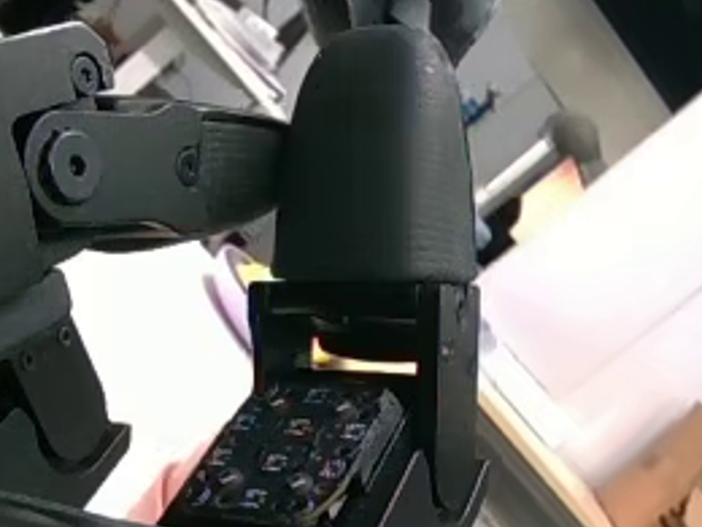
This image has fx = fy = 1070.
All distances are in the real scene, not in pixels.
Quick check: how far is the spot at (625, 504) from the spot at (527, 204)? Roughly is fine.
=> The distance of the spot at (625, 504) from the spot at (527, 204) is about 0.8 metres.
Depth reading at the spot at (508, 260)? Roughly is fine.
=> Seen from the camera, the spot at (508, 260) lies at a depth of 2.3 metres.
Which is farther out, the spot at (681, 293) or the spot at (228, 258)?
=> Of the spot at (681, 293) and the spot at (228, 258), the one sitting further away is the spot at (681, 293).
